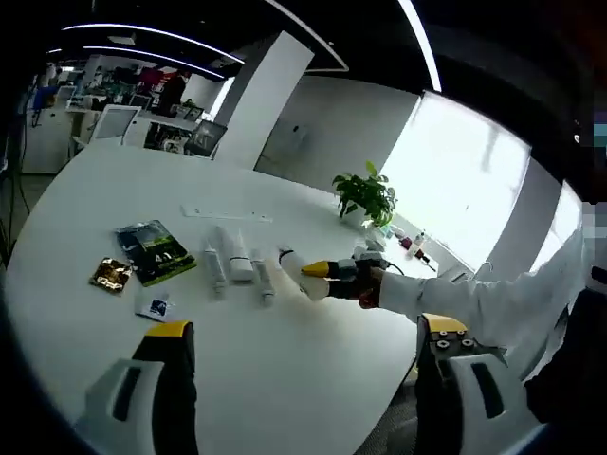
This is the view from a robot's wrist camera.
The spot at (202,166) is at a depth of 80.0 centimetres.
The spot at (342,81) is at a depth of 287.4 centimetres.
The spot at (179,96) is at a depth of 267.4 centimetres.
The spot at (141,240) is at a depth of 27.7 centimetres.
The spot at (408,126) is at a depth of 227.2 centimetres.
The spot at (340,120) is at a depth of 288.9 centimetres.
